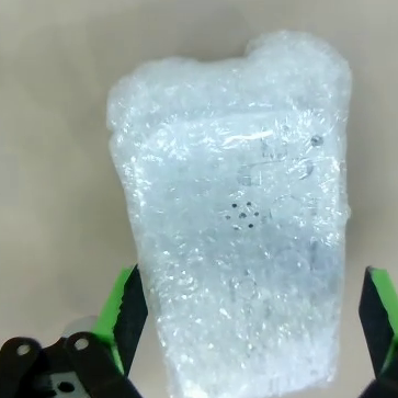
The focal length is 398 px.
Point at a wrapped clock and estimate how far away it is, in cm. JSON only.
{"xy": [235, 220], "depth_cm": 13.3}
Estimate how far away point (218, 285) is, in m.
0.141
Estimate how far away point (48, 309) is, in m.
0.197
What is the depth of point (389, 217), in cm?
20.0
